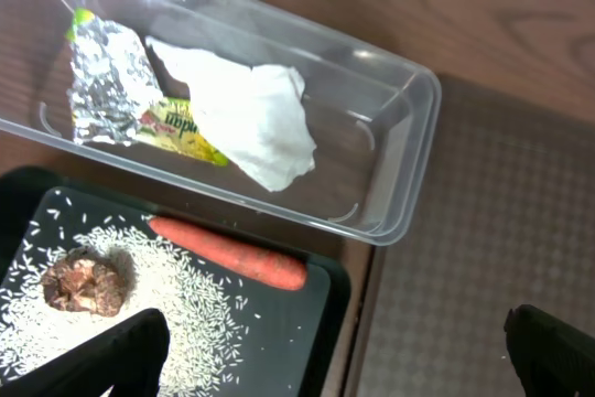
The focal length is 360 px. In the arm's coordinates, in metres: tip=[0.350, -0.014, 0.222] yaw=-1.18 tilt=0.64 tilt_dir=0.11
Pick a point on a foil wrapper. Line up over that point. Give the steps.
Foil wrapper: pixel (114, 92)
Where the gripper would land: (286, 277)
Offset right in the image ~ -0.144 m
Offset up in the image ~ 0.147 m
Image right, in the arm's axes = (cos(yaw), sin(yaw)) = (cos(-1.18), sin(-1.18)) = (0.381, -0.925)
Image up, in the arm's axes = (-sin(yaw), cos(yaw)) = (0.925, 0.381)
Move = offset right * image right + offset up * image up = -0.144 * (0.381, -0.925) + 0.147 * (0.925, 0.381) = (0.081, 0.189) m
New position = tip + move = (0.350, -0.014) + (0.081, 0.189) = (0.431, 0.175) m
Length of the move = sqrt(0.081**2 + 0.189**2) = 0.206 m
Lined up before moving (within 0.02 m)? 0.206 >= 0.02, so no
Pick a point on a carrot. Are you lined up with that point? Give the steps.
Carrot: pixel (256, 263)
Where the gripper would land: (286, 277)
Offset right in the image ~ -0.025 m
Offset up in the image ~ 0.011 m
Image right, in the arm's axes = (cos(yaw), sin(yaw)) = (cos(-1.18), sin(-1.18)) = (0.381, -0.925)
Image up, in the arm's axes = (-sin(yaw), cos(yaw)) = (0.925, 0.381)
Move = offset right * image right + offset up * image up = -0.025 * (0.381, -0.925) + 0.011 * (0.925, 0.381) = (0.001, 0.027) m
New position = tip + move = (0.350, -0.014) + (0.001, 0.027) = (0.351, 0.013) m
Length of the move = sqrt(0.001**2 + 0.027**2) = 0.027 m
Lined up (within 0.02 m)? 0.027 >= 0.02, so no
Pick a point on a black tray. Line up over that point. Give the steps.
Black tray: pixel (285, 353)
Where the gripper would land: (286, 277)
Offset right in the image ~ 0.003 m
Offset up in the image ~ -0.066 m
Image right, in the arm's axes = (cos(yaw), sin(yaw)) = (cos(-1.18), sin(-1.18)) = (0.381, -0.925)
Image up, in the arm's axes = (-sin(yaw), cos(yaw)) = (0.925, 0.381)
Move = offset right * image right + offset up * image up = 0.003 * (0.381, -0.925) + (-0.066) * (0.925, 0.381) = (-0.060, -0.028) m
New position = tip + move = (0.350, -0.014) + (-0.060, -0.028) = (0.290, -0.042) m
Length of the move = sqrt((-0.060)**2 + (-0.028)**2) = 0.066 m
Lined up before moving (within 0.02 m)? 0.066 >= 0.02, so no
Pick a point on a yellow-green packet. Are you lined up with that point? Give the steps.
Yellow-green packet: pixel (168, 131)
Where the gripper would land: (286, 277)
Offset right in the image ~ -0.101 m
Offset up in the image ~ 0.117 m
Image right, in the arm's axes = (cos(yaw), sin(yaw)) = (cos(-1.18), sin(-1.18)) = (0.381, -0.925)
Image up, in the arm's axes = (-sin(yaw), cos(yaw)) = (0.925, 0.381)
Move = offset right * image right + offset up * image up = -0.101 * (0.381, -0.925) + 0.117 * (0.925, 0.381) = (0.070, 0.138) m
New position = tip + move = (0.350, -0.014) + (0.070, 0.138) = (0.420, 0.124) m
Length of the move = sqrt(0.070**2 + 0.138**2) = 0.155 m
Lined up (within 0.02 m)? 0.155 >= 0.02, so no
